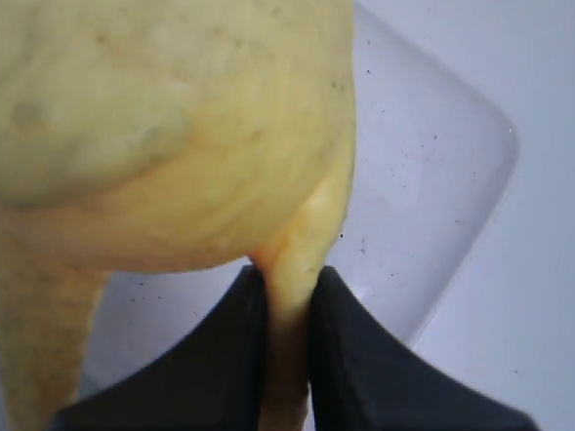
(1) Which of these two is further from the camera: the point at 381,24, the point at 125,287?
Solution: The point at 381,24
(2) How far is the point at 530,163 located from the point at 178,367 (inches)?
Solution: Roughly 10.8 inches
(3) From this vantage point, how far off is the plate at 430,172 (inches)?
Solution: Roughly 10.8 inches
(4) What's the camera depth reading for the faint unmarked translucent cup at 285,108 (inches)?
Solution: I can't answer that: there isn't a faint unmarked translucent cup in the photo.
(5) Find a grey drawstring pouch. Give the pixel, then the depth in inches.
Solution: I can't answer that: there isn't a grey drawstring pouch in the photo.
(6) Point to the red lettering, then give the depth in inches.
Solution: I can't tell, because I don't see any red lettering.
